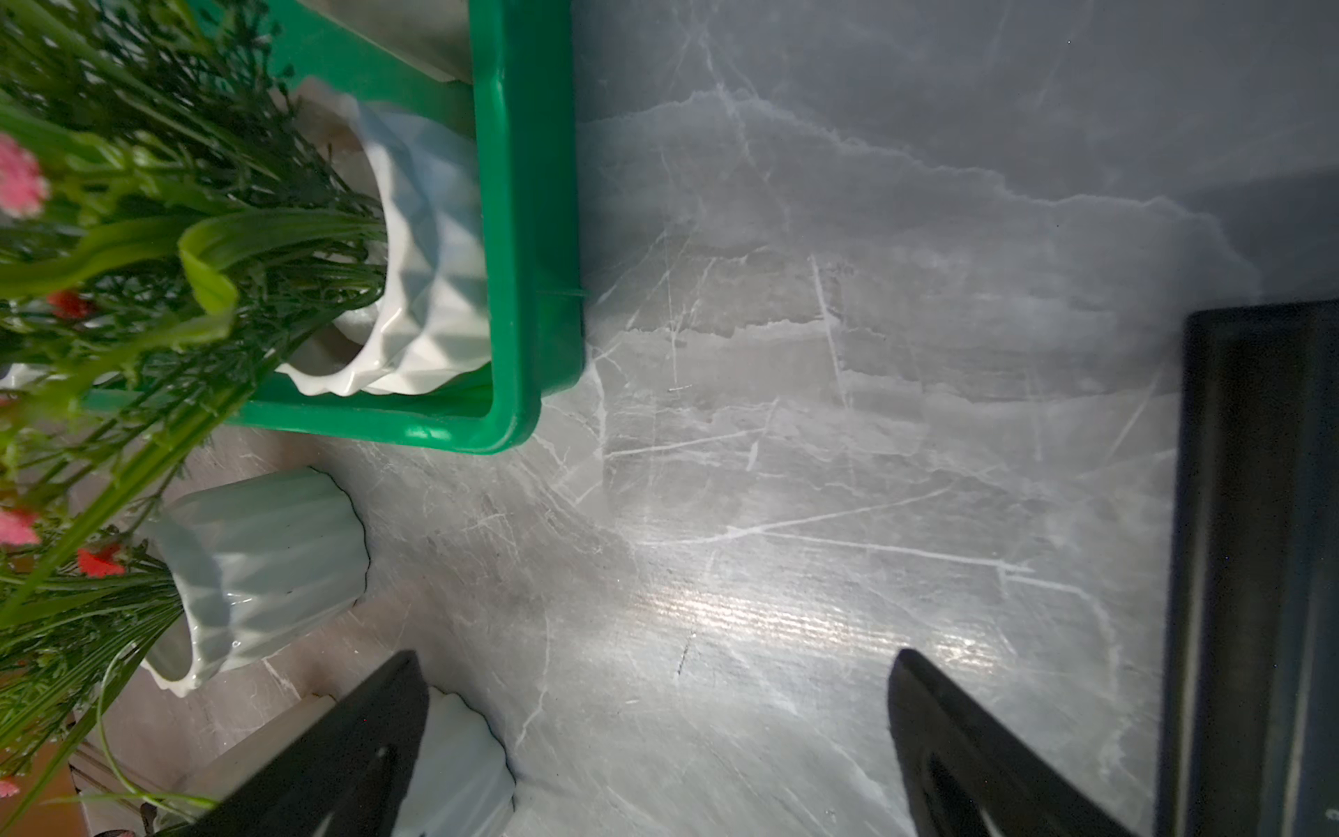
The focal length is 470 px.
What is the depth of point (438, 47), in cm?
17.5
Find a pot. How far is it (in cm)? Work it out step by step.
Pixel: (262, 550)
Opposite edges: (203, 491), (278, 650)
Size in pixels = √((278 - 203)² + (650 - 491)²) = 176 px
Actual size ≈ 8.7 cm
Depth = focal length × actual size / size in pixels = 470 × 8.7 / 176 = 23.2 cm
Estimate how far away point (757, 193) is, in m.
0.168
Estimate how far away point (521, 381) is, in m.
0.144
